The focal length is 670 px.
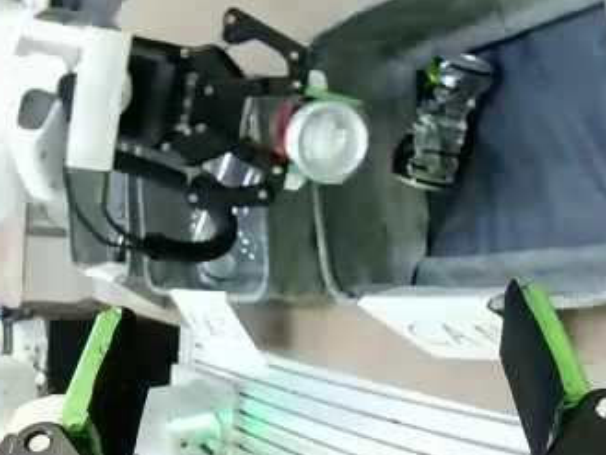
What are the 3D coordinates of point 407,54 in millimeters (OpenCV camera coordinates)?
(90, -147, 552)

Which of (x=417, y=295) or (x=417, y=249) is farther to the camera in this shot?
(x=417, y=249)

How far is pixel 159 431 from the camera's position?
1041 mm

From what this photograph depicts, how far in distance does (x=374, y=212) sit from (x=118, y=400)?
1.517 feet

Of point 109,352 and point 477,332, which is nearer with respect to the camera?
point 109,352

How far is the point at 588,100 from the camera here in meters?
0.441

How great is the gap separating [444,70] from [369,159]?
109 millimetres

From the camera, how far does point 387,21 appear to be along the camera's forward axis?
49.1cm

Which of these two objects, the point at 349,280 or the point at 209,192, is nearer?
the point at 209,192

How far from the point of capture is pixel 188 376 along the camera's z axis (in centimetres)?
113.4

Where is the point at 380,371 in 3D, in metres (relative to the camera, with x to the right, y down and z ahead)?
(0.071, 0.134, 0.608)

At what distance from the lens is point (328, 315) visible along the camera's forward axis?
2.171 ft

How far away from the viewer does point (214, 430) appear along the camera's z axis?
102.6cm

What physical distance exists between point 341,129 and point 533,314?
0.941 feet

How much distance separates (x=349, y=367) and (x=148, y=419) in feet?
1.772

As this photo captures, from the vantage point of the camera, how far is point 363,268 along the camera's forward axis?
57.0 centimetres

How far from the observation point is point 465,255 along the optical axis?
1.735ft
